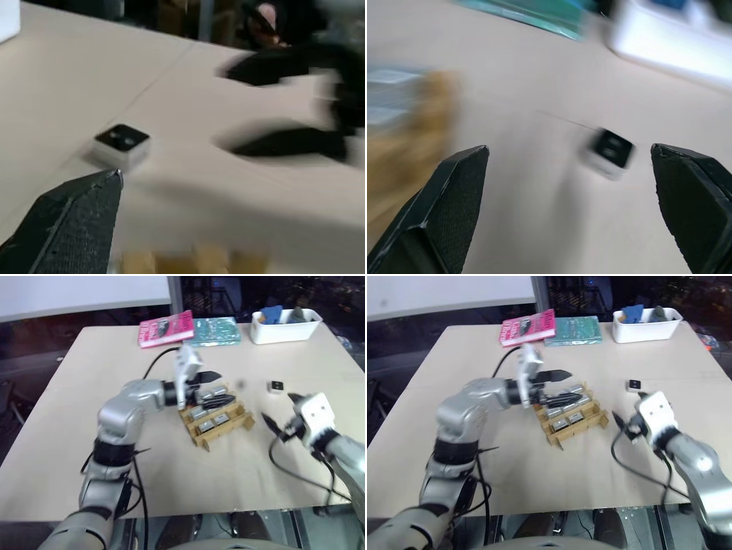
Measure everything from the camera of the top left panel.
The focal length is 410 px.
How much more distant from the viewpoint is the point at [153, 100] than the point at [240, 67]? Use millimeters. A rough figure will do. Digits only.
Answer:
204
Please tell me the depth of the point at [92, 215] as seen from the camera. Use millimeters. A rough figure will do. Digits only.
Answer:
85
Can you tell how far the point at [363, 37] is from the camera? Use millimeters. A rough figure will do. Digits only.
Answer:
228
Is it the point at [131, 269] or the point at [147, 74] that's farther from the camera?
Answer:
point at [147, 74]
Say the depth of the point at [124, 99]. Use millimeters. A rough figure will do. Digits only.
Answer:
498
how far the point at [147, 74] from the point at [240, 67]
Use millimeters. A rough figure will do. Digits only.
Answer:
284
